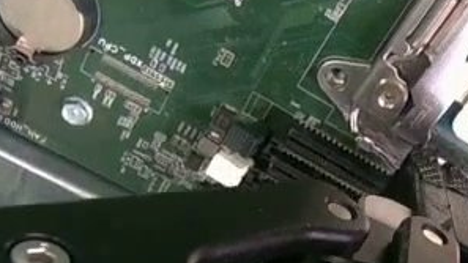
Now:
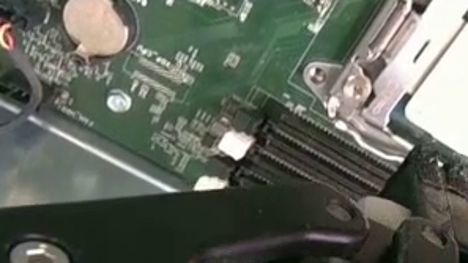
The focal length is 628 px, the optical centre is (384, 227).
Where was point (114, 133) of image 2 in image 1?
[72, 152]
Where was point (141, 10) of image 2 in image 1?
out of view
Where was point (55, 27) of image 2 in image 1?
out of view
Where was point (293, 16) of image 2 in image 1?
out of view
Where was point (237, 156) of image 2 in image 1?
[230, 185]
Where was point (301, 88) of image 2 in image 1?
[315, 95]
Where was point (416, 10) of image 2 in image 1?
out of view
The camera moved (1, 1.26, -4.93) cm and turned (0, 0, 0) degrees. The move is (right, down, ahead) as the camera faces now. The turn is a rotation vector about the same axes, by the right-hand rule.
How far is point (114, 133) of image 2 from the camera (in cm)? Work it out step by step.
In image 1: (72, 152)
Lens distortion: small
Without the rotation = (72, 152) rotated by (0, 0, 0) degrees = (72, 152)
Shift in x = 72 - 114 = -42 px
Pixels from centre = 72 - 384 = -312 px
Depth = (focal length * move right - pixels from centre * move ahead) / shift = (628 * 1 - (-312) * (-4.93)) / (-42) = (628 - 1538.16) / (-42) = -910.16 / (-42) = 21.7 cm
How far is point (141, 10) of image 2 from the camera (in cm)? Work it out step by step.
In image 1: out of view, so can't triangulate
Estimated depth ≈ 19.5 cm
